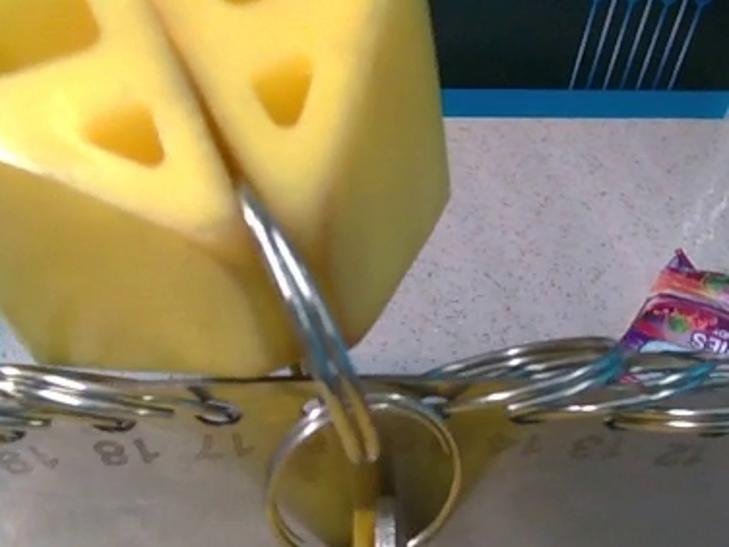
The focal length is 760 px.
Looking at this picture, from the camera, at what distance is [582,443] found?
8.7 centimetres

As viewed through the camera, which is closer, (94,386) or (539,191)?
(94,386)

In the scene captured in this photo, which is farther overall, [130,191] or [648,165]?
[648,165]

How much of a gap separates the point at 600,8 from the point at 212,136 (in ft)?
2.42

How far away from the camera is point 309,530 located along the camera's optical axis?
90 millimetres

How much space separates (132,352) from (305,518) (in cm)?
3.6

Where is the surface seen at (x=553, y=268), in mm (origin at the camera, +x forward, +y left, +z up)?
(517, -129, 3)

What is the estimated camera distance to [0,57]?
62 millimetres

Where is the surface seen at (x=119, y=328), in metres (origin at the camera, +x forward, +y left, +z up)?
(0.062, 0.020, -0.005)

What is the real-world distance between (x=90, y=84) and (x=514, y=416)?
0.06 metres

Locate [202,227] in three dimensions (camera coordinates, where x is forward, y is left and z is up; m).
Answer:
(0.051, 0.011, 0.003)

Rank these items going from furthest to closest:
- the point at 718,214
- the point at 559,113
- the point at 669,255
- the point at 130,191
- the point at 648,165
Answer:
the point at 559,113, the point at 648,165, the point at 718,214, the point at 669,255, the point at 130,191

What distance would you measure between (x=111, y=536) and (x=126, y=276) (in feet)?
0.18

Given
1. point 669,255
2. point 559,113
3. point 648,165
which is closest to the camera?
point 669,255

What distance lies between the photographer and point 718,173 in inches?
25.40

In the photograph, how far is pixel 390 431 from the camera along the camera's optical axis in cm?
8.2

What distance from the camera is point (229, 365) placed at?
0.06m

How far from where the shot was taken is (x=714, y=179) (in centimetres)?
63.5

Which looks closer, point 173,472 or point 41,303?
point 41,303

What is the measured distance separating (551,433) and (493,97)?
26.79 inches

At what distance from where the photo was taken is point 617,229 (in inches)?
22.07

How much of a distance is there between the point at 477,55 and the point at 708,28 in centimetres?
23.6

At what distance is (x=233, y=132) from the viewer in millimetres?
55
